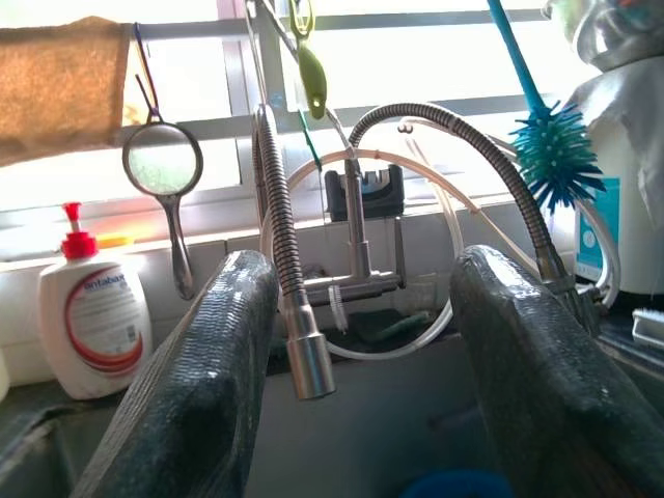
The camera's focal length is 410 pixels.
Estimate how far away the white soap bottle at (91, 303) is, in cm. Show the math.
True size ≈ 18.7 cm
Opposite edges: (77, 203), (104, 396)
Size in the image = sqrt((104 - 77)^2 + (396 - 203)^2) = 195 px
Distance = focal length * true size / size in the image = 410 * 18.7 / 195 = 39.3 cm
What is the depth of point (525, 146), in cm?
33.4
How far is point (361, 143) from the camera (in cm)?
42.2
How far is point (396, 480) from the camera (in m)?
0.463
